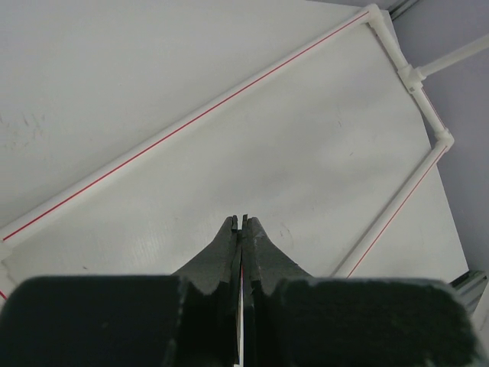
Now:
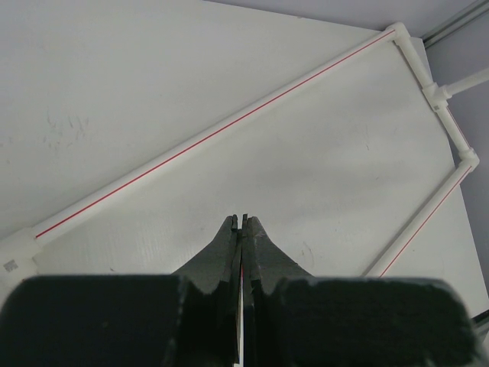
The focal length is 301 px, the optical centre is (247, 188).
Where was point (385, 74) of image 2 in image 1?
[359, 57]
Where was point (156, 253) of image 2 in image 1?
[131, 249]
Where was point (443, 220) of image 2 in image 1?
[421, 200]
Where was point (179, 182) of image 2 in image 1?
[152, 176]
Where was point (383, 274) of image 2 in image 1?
[363, 257]
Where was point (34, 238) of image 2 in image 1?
[2, 241]
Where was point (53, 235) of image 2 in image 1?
[20, 237]
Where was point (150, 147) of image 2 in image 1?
[120, 143]
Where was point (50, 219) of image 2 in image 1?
[16, 222]
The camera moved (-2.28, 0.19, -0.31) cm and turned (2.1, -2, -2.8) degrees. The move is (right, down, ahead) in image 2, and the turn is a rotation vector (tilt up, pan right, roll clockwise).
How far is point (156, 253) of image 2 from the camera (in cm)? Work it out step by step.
In image 1: (131, 249)
Lens distortion: small
Corrected for the turn = (131, 249) rotated by (-2.1, 2, 2.8) degrees = (139, 254)
Parallax in x = 139 - 156 = -17 px
Pixels from centre = 139 - 247 = -108 px
Depth = (focal length · move right - pixels from centre · move ahead) / parallax = (301 · (-2.28) - (-108) · (-0.31)) / (-17) = (-686.28 - 33.48) / (-17) = -719.76 / (-17) = 42.3 cm
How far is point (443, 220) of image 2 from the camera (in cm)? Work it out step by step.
In image 1: (421, 200)
Lens distortion: small
Corrected for the turn = (421, 200) rotated by (-2.1, 2, 2.8) degrees = (435, 220)
Parallax in x = 435 - 443 = -8 px, too small to triangulate
Depth by eye ≈ 67.7 cm
